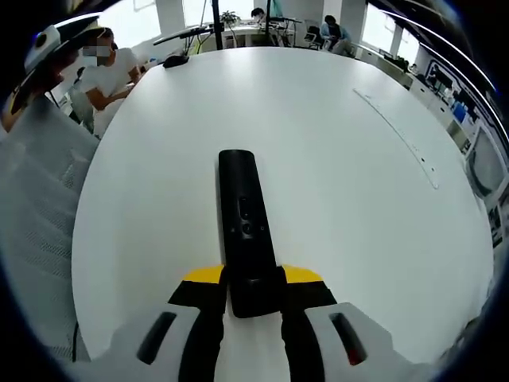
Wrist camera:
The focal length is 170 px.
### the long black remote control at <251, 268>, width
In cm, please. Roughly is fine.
3 cm, roughly.

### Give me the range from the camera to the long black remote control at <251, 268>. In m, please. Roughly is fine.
0.11 m or so.

